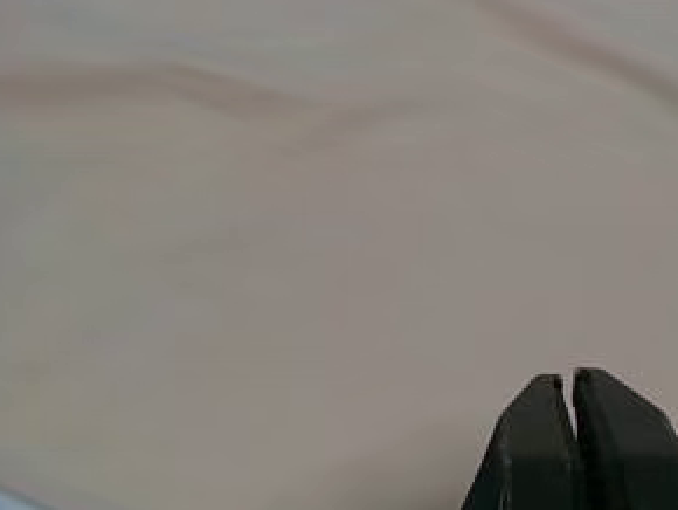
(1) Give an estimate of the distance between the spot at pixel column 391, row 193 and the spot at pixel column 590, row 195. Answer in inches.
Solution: 3.2 in
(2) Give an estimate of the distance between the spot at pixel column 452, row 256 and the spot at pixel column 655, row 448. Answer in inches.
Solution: 11.2 in
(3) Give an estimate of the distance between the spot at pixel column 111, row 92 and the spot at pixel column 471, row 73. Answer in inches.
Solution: 6.7 in
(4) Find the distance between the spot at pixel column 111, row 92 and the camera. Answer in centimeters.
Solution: 46.5 cm
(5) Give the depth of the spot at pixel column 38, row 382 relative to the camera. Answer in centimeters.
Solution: 40.2 cm
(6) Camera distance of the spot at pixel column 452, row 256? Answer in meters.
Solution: 0.368 m
